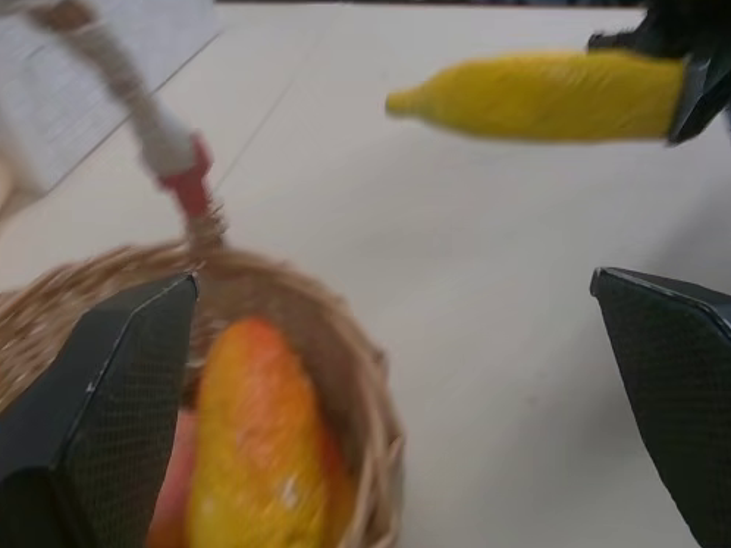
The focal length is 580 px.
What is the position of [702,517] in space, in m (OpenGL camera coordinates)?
(0.044, -0.032, -0.079)

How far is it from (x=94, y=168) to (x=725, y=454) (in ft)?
1.73

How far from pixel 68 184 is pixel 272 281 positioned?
1.073ft

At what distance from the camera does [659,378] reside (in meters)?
0.09

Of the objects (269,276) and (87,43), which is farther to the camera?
(269,276)

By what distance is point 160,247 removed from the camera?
26.3 cm

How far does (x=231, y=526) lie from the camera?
17.7cm

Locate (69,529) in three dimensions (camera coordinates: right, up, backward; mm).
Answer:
(-31, -26, -59)

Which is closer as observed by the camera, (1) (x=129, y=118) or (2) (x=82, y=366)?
(2) (x=82, y=366)

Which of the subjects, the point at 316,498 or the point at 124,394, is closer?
the point at 124,394

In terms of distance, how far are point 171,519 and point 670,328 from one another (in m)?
0.20

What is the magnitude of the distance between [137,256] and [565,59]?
7.88 inches

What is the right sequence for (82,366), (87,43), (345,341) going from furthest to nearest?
1. (345,341)
2. (87,43)
3. (82,366)

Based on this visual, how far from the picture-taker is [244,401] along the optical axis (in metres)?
0.20

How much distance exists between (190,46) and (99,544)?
676 millimetres

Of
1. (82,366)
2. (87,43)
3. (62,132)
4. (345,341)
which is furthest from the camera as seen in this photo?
(62,132)

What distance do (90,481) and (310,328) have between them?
18.9cm

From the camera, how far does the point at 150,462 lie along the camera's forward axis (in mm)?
77

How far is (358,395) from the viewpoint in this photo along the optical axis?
0.717ft

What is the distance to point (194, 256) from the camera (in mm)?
260

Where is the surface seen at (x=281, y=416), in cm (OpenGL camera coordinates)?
(-3.0, -4.9, -20.2)

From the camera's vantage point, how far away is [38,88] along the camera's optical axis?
17.72 inches

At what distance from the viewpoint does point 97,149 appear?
52.7 centimetres
